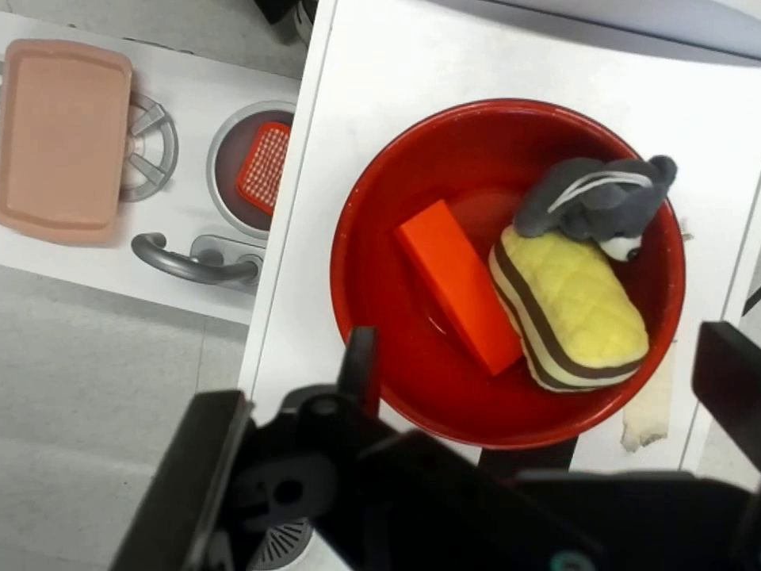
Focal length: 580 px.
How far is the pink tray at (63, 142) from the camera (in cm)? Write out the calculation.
Physical span ~ 23.2 cm
Edges: (48, 241), (76, 42)
Span in pixels = sqrt((76 - 48)**2 + (241 - 42)**2) = 201 px
Distance from the camera = focal length * physical span / span in pixels = 580 * 23.2 / 201 = 66.9 cm
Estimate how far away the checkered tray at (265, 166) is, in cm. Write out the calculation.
Physical span ~ 10.4 cm
Edges: (252, 204), (271, 122)
Span in pixels = sqrt((271 - 252)**2 + (204 - 122)**2) = 84 px
Distance from the camera = focal length * physical span / span in pixels = 580 * 10.4 / 84 = 71.8 cm
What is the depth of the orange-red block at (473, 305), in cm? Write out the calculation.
Physical span ~ 9.2 cm
Edges: (417, 214), (510, 365)
Span in pixels = sqrt((510 - 417)**2 + (365 - 214)**2) = 177 px
Distance from the camera = focal length * physical span / span in pixels = 580 * 9.2 / 177 = 30.1 cm
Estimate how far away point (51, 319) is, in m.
1.215
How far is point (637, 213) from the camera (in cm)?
24.1
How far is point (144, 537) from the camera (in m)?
0.084
